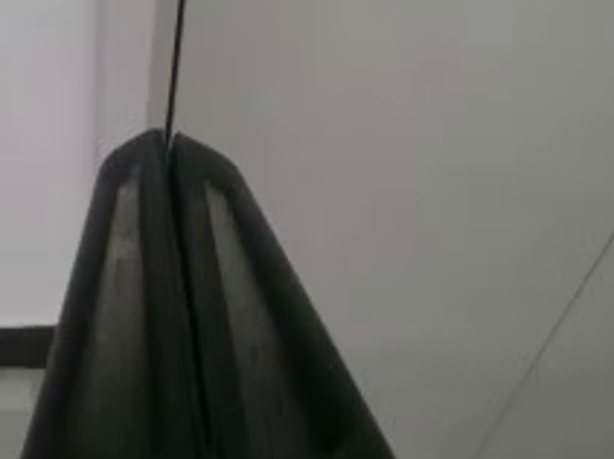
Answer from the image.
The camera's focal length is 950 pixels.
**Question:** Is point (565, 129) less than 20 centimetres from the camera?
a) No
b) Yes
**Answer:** a) No

